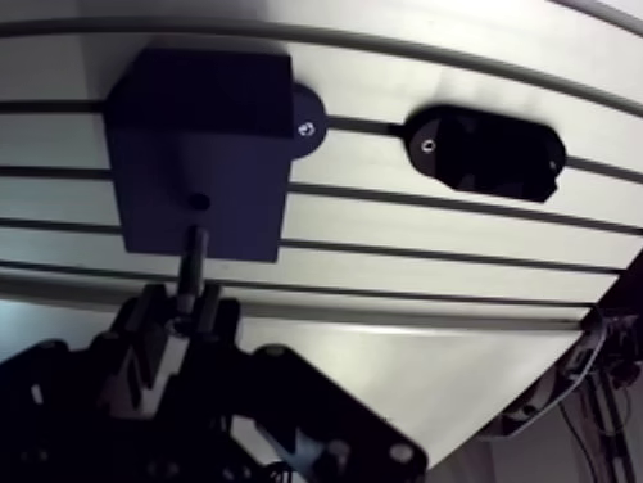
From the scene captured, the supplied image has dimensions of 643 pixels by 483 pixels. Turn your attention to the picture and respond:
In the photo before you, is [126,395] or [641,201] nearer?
[126,395]

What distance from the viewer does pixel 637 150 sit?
0.278 metres

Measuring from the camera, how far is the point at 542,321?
16.76 inches

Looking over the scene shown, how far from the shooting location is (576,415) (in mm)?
2174

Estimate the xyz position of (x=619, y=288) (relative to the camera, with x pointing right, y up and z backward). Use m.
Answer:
(1.472, -0.216, -2.092)

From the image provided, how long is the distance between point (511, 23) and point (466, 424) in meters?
0.499

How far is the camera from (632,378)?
2.042 metres

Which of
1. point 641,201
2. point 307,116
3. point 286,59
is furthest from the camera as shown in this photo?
point 641,201

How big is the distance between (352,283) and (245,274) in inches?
3.12

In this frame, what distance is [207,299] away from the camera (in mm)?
159

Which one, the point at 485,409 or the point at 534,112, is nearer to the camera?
the point at 534,112

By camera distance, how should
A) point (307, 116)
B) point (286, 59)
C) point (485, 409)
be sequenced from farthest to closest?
point (485, 409)
point (307, 116)
point (286, 59)

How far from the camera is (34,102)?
0.239 m

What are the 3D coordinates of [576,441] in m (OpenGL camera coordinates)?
(1.328, -0.994, -2.119)

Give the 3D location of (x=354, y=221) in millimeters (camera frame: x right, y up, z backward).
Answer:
(21, 13, -318)

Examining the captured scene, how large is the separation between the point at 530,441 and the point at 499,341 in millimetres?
2221

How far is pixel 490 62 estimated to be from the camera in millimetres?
242

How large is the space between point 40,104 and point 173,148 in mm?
124

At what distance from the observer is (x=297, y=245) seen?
338mm

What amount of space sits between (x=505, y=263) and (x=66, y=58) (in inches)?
12.92

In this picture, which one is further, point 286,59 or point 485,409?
point 485,409

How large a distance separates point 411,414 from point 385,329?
0.644 ft

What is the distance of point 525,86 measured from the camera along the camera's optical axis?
0.803 feet
